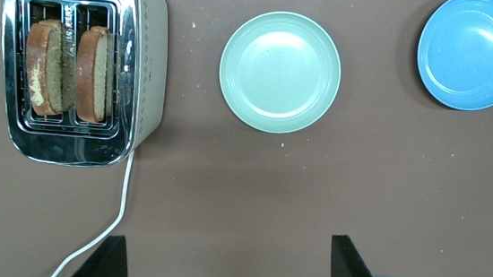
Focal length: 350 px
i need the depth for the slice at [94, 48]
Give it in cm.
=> 36.0 cm
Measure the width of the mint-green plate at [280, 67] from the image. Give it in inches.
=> 7.8 in
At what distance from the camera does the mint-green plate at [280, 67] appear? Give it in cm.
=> 58.1 cm
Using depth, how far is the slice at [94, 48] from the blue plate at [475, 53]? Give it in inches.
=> 23.2 in
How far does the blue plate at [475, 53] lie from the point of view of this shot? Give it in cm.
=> 58.6 cm
